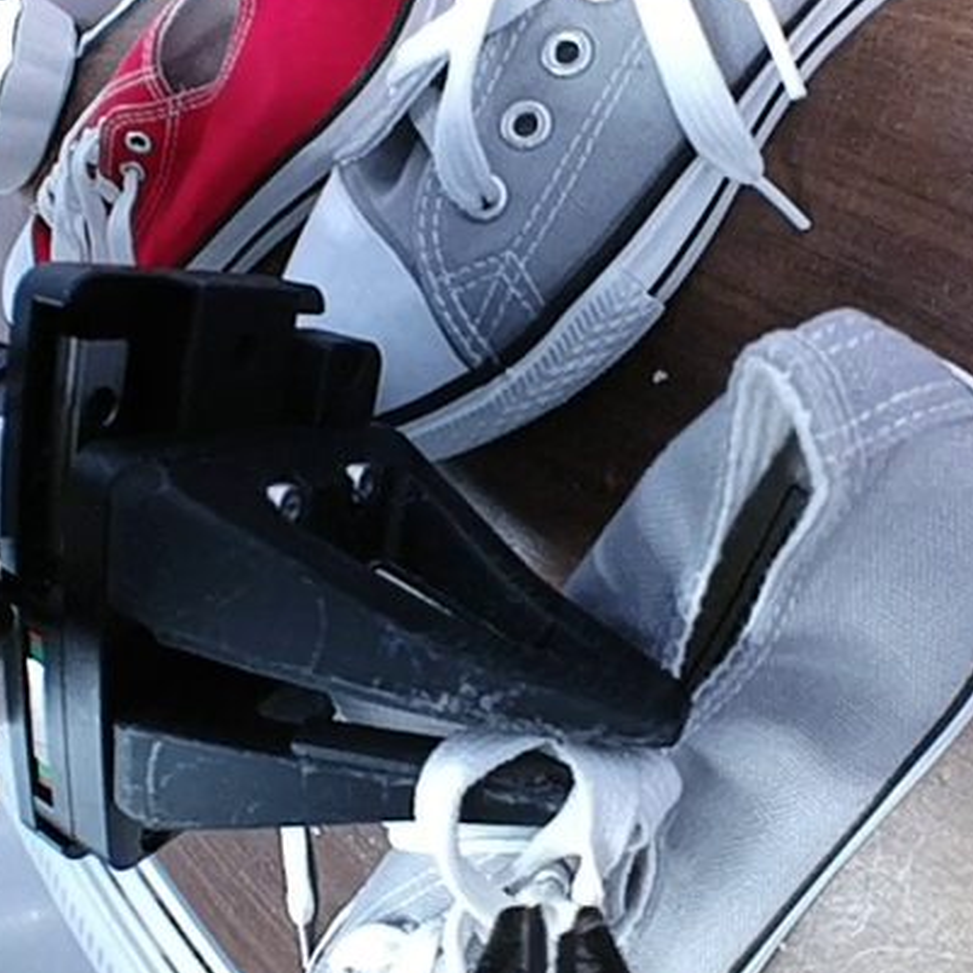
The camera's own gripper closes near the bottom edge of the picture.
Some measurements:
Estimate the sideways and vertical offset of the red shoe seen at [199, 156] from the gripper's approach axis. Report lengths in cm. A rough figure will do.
It's 11cm to the left and 9cm up.
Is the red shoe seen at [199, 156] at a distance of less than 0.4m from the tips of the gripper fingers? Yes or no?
yes
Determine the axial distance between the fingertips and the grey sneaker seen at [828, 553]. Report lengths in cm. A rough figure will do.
Roughly 3cm.
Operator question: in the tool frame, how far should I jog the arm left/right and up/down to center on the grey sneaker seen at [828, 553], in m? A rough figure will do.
It's 0.04m to the right and 0.04m up.
